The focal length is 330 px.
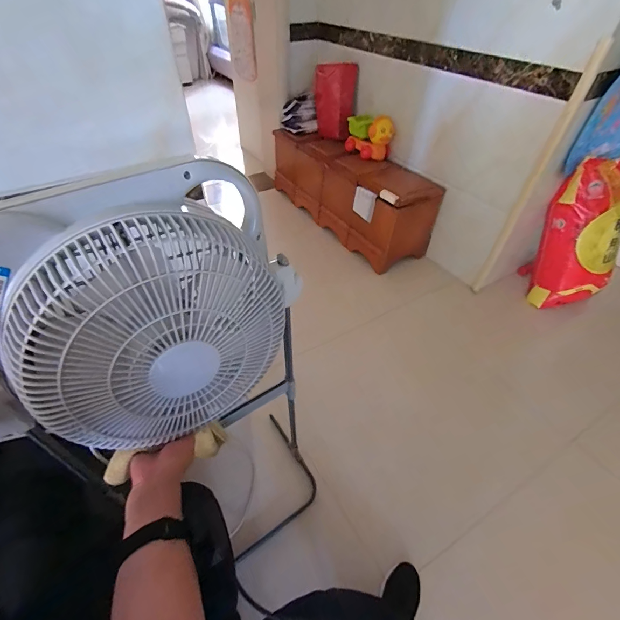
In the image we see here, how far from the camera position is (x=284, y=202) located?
7.373 ft

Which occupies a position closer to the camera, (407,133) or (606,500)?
(606,500)

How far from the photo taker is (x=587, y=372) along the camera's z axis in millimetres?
1268

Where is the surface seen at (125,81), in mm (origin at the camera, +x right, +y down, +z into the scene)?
(-272, -333, 499)

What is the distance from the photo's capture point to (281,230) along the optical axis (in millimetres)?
2061

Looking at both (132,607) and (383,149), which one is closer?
(132,607)

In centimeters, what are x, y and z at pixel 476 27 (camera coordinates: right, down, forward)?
(57.9, -98.6, 126.3)

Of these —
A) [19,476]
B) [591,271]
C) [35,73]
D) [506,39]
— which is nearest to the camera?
[35,73]

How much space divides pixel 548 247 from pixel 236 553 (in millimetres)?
1605

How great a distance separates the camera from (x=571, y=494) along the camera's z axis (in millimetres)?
952

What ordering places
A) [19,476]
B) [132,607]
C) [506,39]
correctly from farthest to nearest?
[506,39], [19,476], [132,607]

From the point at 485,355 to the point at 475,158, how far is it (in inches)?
31.98

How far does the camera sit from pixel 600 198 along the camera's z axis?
1.301 m

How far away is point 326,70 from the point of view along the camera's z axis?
1.741m

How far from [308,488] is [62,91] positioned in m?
1.027

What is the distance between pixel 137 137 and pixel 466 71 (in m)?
1.328

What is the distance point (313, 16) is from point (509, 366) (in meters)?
1.891

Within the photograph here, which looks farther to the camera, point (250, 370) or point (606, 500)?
point (606, 500)

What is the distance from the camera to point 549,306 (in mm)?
1511

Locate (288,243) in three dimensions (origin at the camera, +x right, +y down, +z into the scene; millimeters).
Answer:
(-133, -381, 1975)

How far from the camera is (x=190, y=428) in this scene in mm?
479

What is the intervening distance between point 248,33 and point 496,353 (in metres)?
2.389

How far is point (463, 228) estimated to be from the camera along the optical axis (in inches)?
61.55
